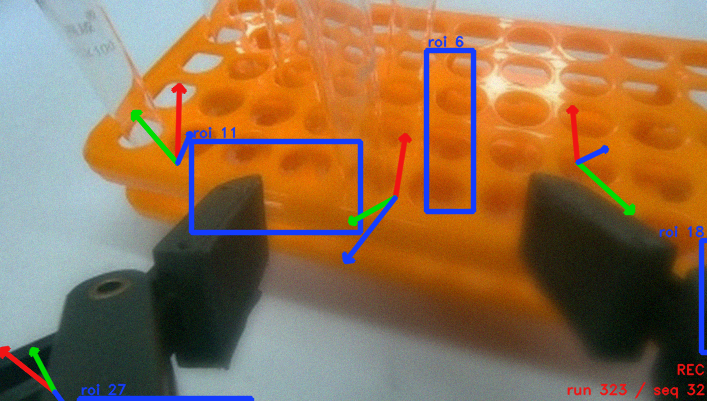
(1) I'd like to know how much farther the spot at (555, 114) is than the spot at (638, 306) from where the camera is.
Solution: 7.3 centimeters
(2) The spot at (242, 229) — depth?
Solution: 8.5 centimeters
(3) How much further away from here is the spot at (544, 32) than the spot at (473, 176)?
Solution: 4.5 centimeters
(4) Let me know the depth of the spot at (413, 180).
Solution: 12.8 centimeters
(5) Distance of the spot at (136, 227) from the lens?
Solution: 18.6 centimeters
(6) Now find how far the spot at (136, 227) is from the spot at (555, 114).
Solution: 18.4 centimeters
